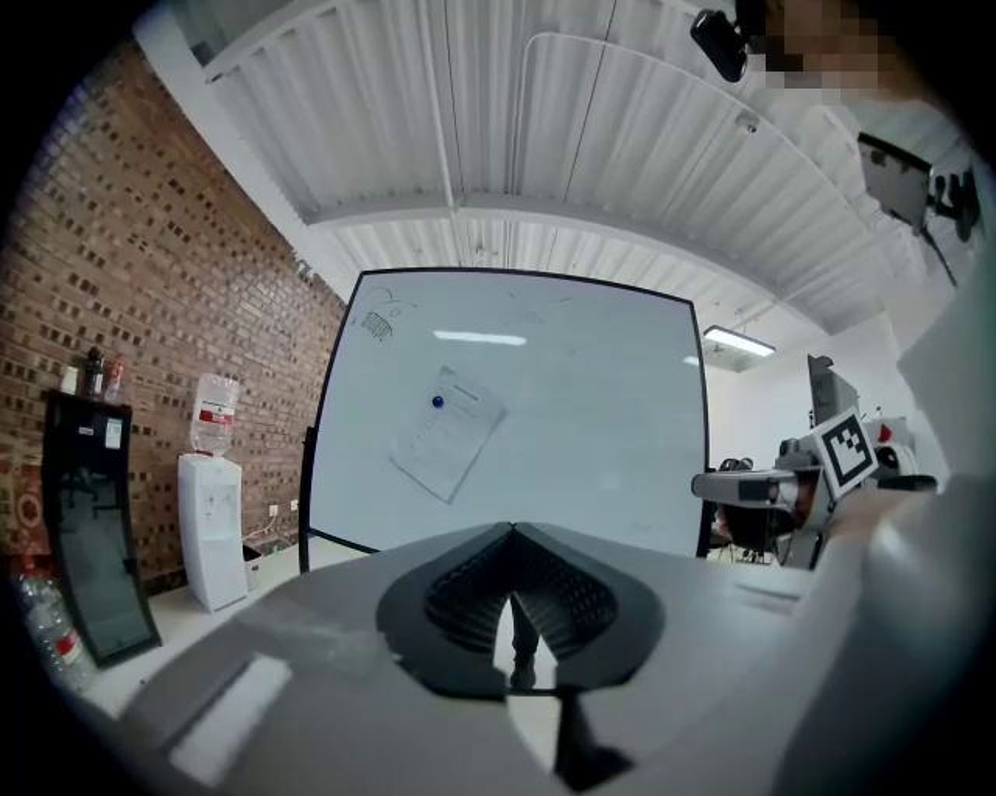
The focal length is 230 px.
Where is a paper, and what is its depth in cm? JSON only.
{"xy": [447, 432], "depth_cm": 59.0}
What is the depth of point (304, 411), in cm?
210.5
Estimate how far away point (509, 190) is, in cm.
125.5
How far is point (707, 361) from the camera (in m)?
2.86
